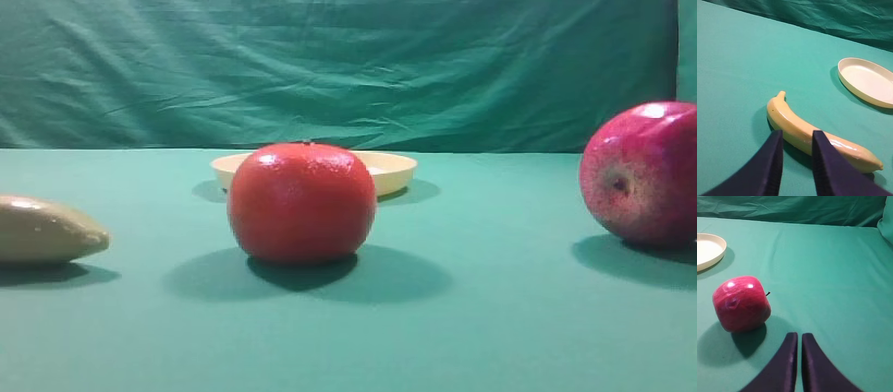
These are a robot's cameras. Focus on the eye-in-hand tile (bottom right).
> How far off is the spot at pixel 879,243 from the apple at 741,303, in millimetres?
462 millimetres.
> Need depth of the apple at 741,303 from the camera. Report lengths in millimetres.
252 millimetres.
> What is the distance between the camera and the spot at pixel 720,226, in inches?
25.9 inches.
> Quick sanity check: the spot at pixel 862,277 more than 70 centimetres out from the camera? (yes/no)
No.
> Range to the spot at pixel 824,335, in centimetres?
30.0 centimetres.
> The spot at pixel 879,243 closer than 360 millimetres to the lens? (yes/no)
No.
